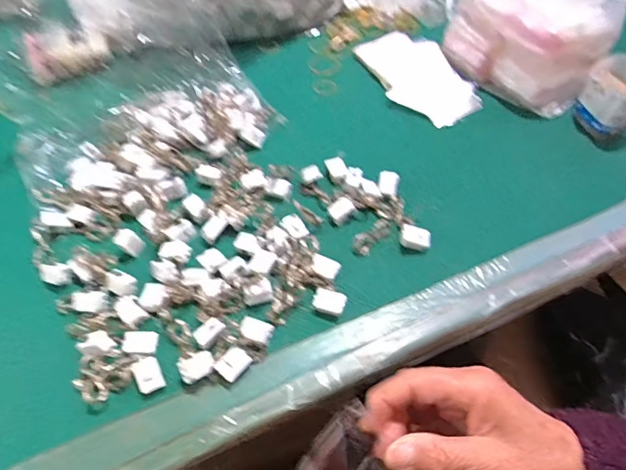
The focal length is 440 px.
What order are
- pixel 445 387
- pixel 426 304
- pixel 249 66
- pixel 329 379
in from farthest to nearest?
pixel 249 66 → pixel 426 304 → pixel 329 379 → pixel 445 387

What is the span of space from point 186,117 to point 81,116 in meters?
0.134

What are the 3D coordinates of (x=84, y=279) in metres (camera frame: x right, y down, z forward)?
(-0.235, 0.047, 0.443)

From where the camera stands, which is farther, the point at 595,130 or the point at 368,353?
the point at 595,130

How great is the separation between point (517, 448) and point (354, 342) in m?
0.181

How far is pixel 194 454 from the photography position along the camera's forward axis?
34.8 cm

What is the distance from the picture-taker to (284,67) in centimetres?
67.4

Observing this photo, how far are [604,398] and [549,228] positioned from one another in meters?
0.379

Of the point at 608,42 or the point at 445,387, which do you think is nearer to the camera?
the point at 445,387

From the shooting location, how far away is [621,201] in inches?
19.06

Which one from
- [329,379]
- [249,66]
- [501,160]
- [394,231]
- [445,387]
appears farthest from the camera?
[249,66]

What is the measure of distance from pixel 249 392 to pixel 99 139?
0.384 m

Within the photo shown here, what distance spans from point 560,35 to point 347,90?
0.861 feet

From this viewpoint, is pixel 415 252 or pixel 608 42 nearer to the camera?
pixel 415 252

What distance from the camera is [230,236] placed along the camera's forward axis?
48.0 centimetres

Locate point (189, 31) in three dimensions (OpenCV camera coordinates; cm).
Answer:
(-16.9, -27.4, 61.6)

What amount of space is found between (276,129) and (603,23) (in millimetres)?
399

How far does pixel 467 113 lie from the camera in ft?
1.919

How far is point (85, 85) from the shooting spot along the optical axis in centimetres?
59.2

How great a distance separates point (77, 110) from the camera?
577 mm

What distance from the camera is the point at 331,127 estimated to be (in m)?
0.586

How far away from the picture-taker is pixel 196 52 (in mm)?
623

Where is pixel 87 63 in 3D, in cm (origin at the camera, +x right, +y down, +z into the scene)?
(-28.8, -21.6, 57.0)
